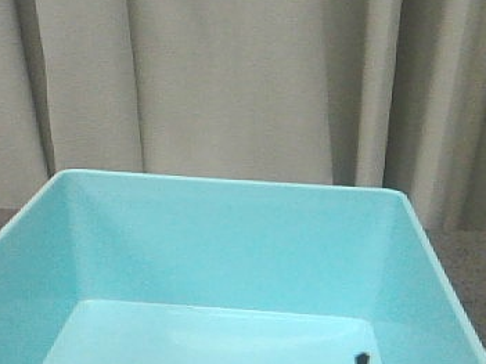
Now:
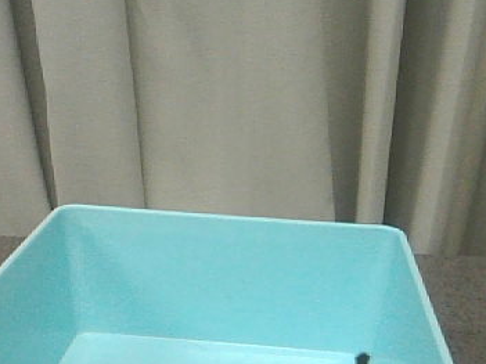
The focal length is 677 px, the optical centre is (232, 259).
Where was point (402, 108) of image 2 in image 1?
[401, 82]
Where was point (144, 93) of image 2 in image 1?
[144, 65]
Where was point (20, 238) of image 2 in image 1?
[18, 208]
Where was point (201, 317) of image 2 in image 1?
[201, 283]
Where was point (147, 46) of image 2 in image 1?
[147, 17]
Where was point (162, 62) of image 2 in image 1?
[162, 34]
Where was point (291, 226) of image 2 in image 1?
[292, 190]
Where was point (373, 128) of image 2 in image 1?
[372, 101]
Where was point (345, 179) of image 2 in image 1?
[344, 153]
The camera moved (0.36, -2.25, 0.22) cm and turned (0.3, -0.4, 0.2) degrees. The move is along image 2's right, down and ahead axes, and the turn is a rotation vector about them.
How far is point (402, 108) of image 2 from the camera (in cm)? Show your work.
Same point in image 1: (401, 82)
Lens distortion: small
Corrected for the turn = (401, 82) rotated by (-0.3, 0.4, -0.2) degrees = (405, 85)
Disparity in y = 85 - 108 = -23 px
Pixels from centre = 85 - 259 = -174 px
Depth = (focal length × move down - pixels from centre × move ahead) / disparity = (677 × (-2.25) - (-174) × 0.22) / (-23) = (-1523.25 - (-38.28)) / (-23) = -1484.97 / (-23) = 64.6 cm
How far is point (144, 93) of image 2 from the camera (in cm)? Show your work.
Same point in image 1: (144, 65)
Lens distortion: small
Corrected for the turn = (144, 65) rotated by (-0.3, 0.4, -0.2) degrees = (148, 69)
Disparity in y = 69 - 93 = -24 px
Pixels from centre = 69 - 259 = -190 px
Depth = (focal length × move down - pixels from centre × move ahead) / disparity = (677 × (-2.25) - (-190) × 0.22) / (-24) = (-1523.25 - (-41.8)) / (-24) = -1481.45 / (-24) = 61.7 cm
